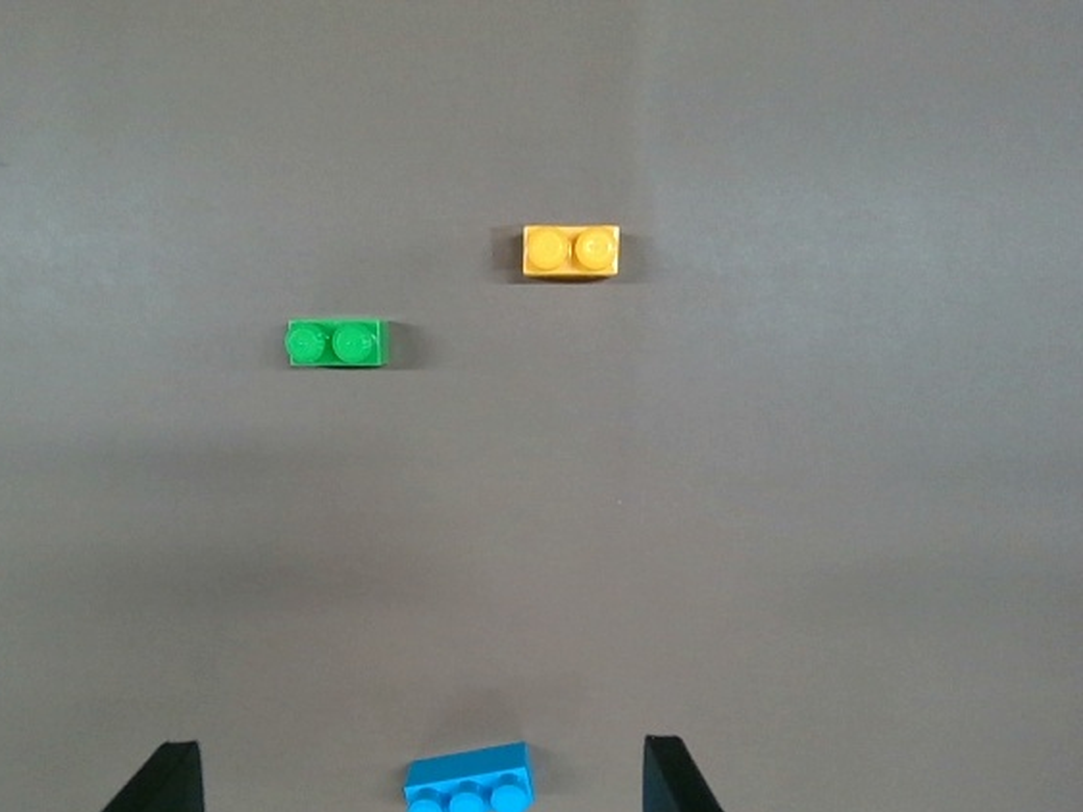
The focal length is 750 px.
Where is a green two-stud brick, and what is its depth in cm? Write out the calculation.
Pixel: (320, 341)
Endpoints: (285, 343), (387, 343)
Apparent size = 387 - 285 = 102 px
Physical size ≈ 6.7 cm
Distance from the camera = focal length * physical size / apparent size = 750 * 6.7 / 102 = 49.3 cm
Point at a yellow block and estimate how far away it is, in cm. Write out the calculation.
Pixel: (558, 251)
Endpoints: (524, 252), (618, 252)
Apparent size = 618 - 524 = 94 px
Physical size ≈ 6.2 cm
Distance from the camera = focal length * physical size / apparent size = 750 * 6.2 / 94 = 49.5 cm
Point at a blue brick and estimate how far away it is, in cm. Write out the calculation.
Pixel: (470, 784)
Endpoints: (407, 799), (532, 776)
Apparent size = sqrt((532 - 407)^2 + (799 - 776)^2) = 127 px
Physical size ≈ 9.5 cm
Distance from the camera = focal length * physical size / apparent size = 750 * 9.5 / 127 = 56.1 cm
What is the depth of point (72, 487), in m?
0.57
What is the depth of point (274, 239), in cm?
53.5
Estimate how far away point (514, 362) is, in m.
0.54
